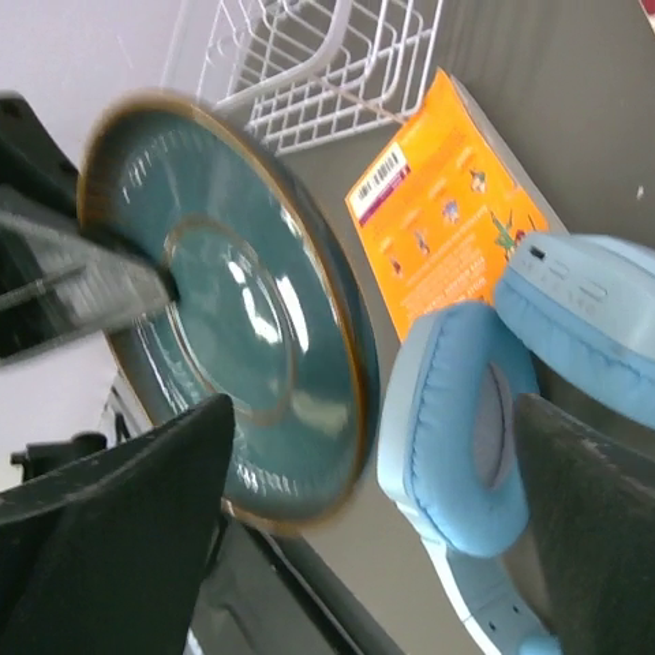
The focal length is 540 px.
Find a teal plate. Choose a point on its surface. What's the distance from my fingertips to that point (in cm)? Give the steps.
Where the fingertips would meet: pixel (372, 404), depth ≈ 14.9 cm
Teal plate: pixel (266, 328), depth ≈ 16.6 cm
Forward = object depth − fingertip depth = 16.6 − 14.9 = 1.7 cm
Right of the fingertips ≈ -3.3 cm
Down from the fingertips ≈ -2.1 cm
Distance = √(forward² + right² + down²) = √(1.7² + (-3.3)² + (-2.1)²) = 4.3 cm
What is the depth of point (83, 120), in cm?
66.3
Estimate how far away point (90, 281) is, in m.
0.196
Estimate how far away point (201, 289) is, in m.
0.184
